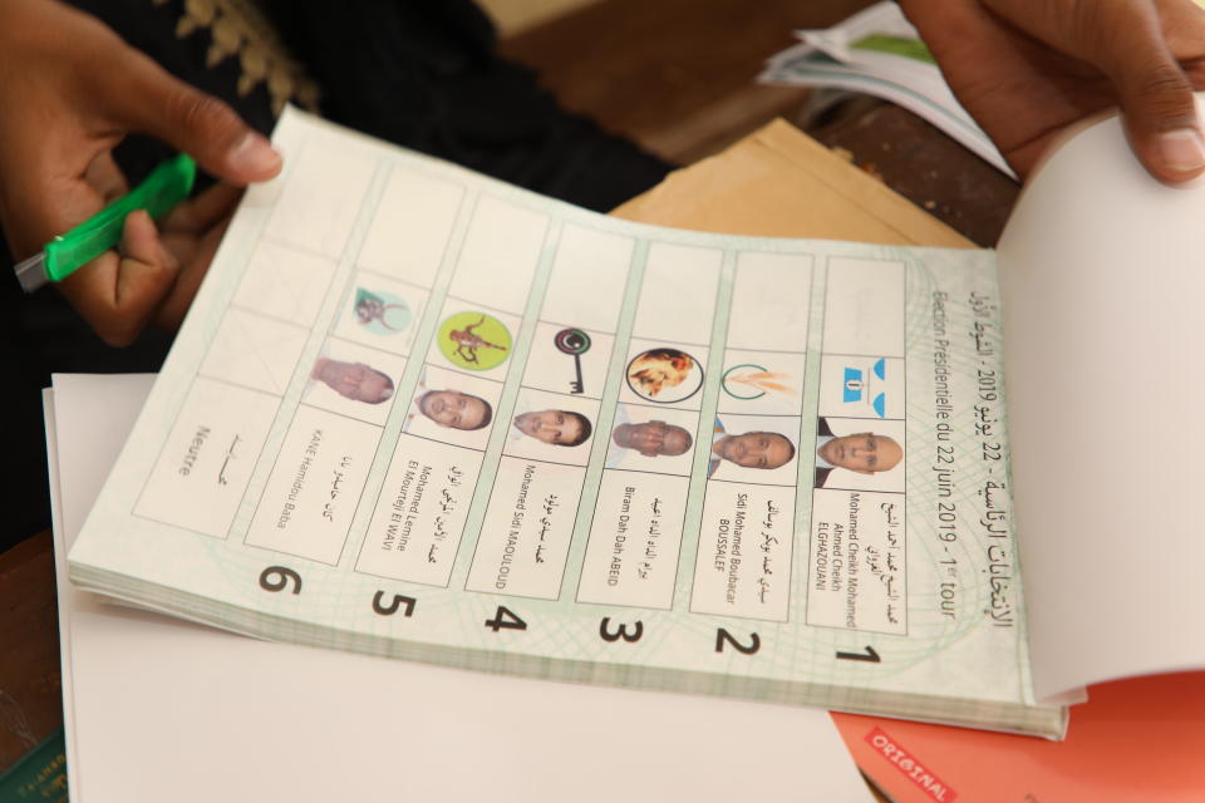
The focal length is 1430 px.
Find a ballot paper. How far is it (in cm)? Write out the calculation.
Location: (583, 449)
Endpoints: (153, 389), (1004, 510)
Span in the image = √((1004 − 153)² + (510 − 389)²) = 860 px
Physical span ≈ 26.0 cm
Depth = focal length × physical span / span in the image = 1430 × 26.0 / 860 = 43.2 cm
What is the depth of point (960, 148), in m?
0.539
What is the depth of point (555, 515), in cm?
42.4
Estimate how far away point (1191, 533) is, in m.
0.374
